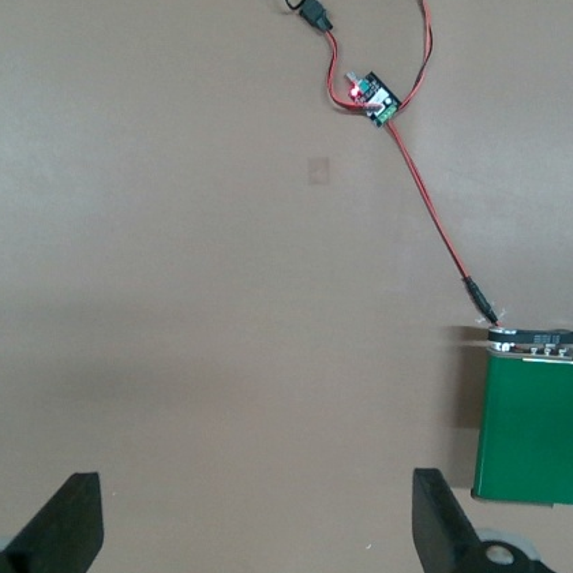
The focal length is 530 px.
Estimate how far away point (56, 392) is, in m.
0.60
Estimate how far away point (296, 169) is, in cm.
57.6
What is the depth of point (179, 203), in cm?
58.0
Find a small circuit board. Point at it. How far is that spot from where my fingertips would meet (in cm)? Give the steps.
Where the fingertips would meet: at (260, 482), depth: about 16.4 cm
Small circuit board: at (366, 92), depth: about 56.0 cm
Forward = object depth - fingertip depth = 56.0 - 16.4 = 39.6 cm
Right of the fingertips: about 8.8 cm
Down from the fingertips: about -26.5 cm
Distance = sqrt(forward^2 + right^2 + down^2) = sqrt(39.6^2 + 8.8^2 + (-26.5)^2) = 48.5 cm
